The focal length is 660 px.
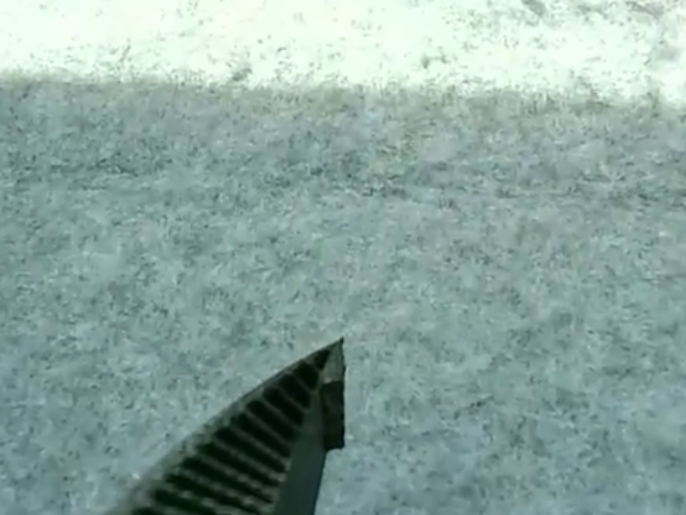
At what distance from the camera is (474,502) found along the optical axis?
157mm

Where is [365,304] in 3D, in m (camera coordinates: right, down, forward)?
(0.006, 0.013, 0.180)

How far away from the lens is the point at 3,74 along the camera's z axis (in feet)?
0.759

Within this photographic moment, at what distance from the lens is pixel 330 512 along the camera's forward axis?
0.527 ft

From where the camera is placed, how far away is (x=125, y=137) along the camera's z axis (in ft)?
0.703

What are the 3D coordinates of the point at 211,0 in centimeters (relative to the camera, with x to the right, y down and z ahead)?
(-4.5, -8.8, 23.3)

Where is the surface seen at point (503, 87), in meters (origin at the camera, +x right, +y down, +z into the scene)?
(0.049, -0.052, 0.202)

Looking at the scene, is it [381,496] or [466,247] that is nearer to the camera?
[381,496]

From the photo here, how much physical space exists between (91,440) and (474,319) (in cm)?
10.5

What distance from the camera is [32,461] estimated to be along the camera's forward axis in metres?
0.176

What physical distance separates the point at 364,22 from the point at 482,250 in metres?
0.090

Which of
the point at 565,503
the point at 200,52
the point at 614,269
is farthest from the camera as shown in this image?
the point at 200,52

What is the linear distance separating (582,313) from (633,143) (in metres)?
0.055

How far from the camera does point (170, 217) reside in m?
0.200

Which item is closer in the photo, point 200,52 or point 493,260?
point 493,260

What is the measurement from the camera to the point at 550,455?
0.520 feet

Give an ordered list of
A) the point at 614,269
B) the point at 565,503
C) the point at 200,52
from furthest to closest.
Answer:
the point at 200,52
the point at 614,269
the point at 565,503

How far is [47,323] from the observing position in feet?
0.628

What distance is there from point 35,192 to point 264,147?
0.235 feet

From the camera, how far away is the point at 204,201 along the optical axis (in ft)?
0.658

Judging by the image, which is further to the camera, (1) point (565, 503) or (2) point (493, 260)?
(2) point (493, 260)

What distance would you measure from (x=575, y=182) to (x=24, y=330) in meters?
0.161

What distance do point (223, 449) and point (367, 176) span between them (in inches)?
4.51
